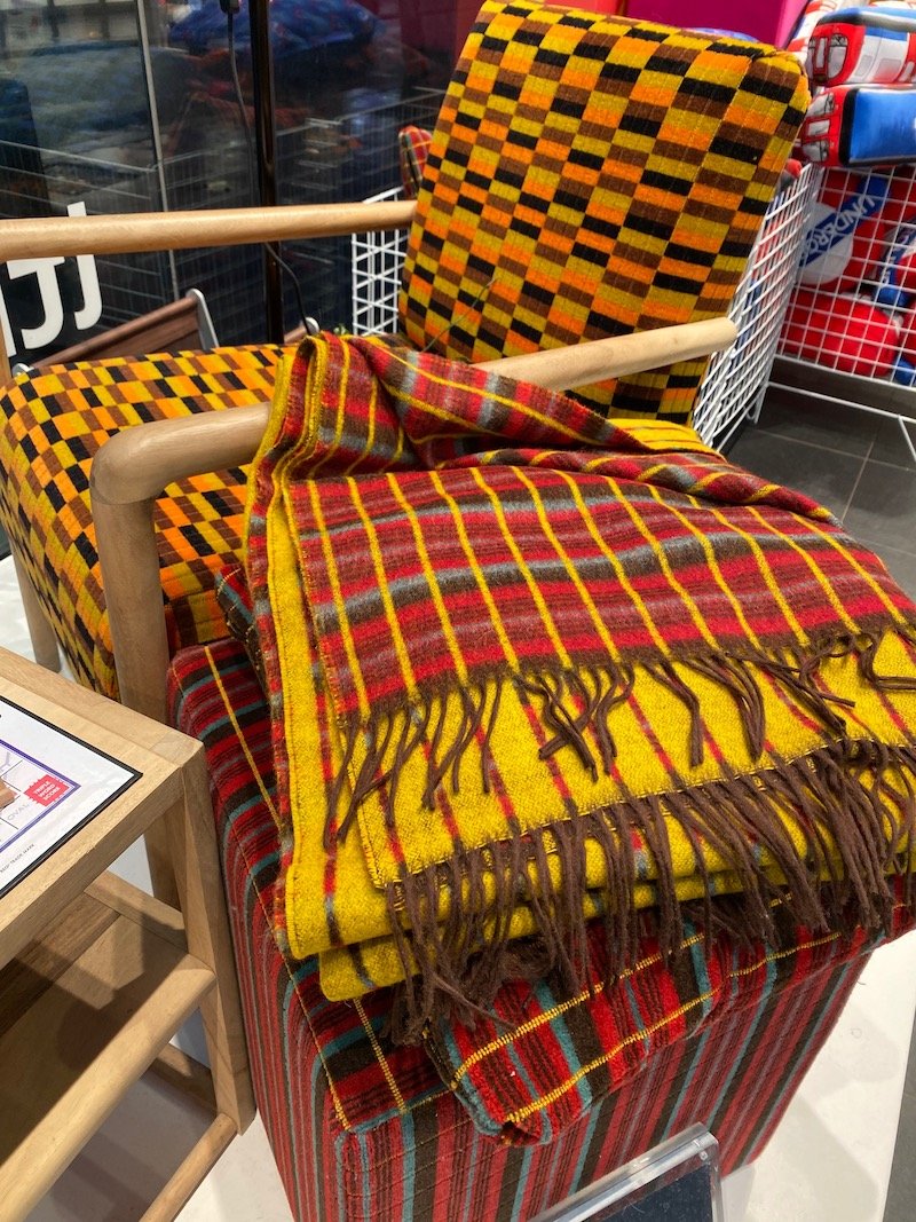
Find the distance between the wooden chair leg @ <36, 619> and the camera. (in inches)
65.1 in.
